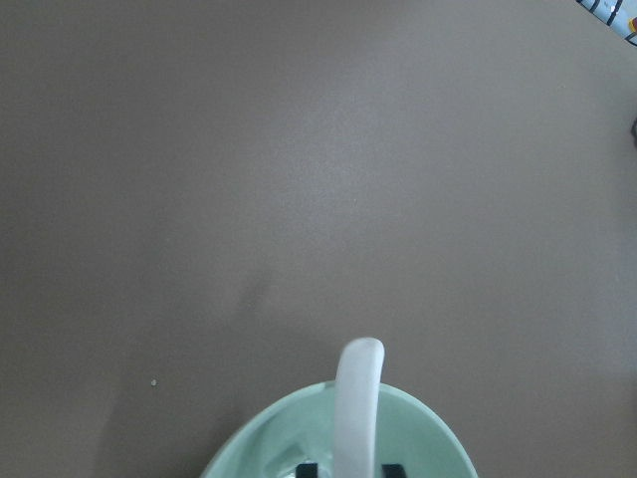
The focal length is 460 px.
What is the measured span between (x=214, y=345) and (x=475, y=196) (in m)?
0.213

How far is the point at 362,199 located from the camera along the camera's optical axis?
28.4 cm

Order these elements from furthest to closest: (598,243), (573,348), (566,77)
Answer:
(566,77) > (598,243) > (573,348)

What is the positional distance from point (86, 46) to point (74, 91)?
0.027 meters

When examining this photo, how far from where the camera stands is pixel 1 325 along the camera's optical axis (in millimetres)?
183

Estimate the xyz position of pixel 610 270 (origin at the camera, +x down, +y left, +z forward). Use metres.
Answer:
(0.024, -0.243, 0.385)

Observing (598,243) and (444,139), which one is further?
(598,243)

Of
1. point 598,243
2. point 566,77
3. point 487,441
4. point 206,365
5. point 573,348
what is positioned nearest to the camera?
point 206,365

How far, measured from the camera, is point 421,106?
0.332 metres

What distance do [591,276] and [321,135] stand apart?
9.89 inches

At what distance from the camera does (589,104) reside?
17.50 inches

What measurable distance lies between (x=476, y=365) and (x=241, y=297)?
0.157 m

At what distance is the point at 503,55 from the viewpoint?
39.8cm

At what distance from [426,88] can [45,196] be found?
259mm

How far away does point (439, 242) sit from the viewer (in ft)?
0.996

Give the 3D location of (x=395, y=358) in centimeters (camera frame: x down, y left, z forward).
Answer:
(6.6, -4.4, 26.3)

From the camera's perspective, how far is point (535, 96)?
15.92 inches

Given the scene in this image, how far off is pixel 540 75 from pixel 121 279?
1.294ft

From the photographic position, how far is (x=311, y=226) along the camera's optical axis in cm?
26.2

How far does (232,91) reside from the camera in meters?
0.262

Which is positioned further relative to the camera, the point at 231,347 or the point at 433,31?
the point at 433,31

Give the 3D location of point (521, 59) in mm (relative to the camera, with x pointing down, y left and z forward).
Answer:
(-162, -179, 410)
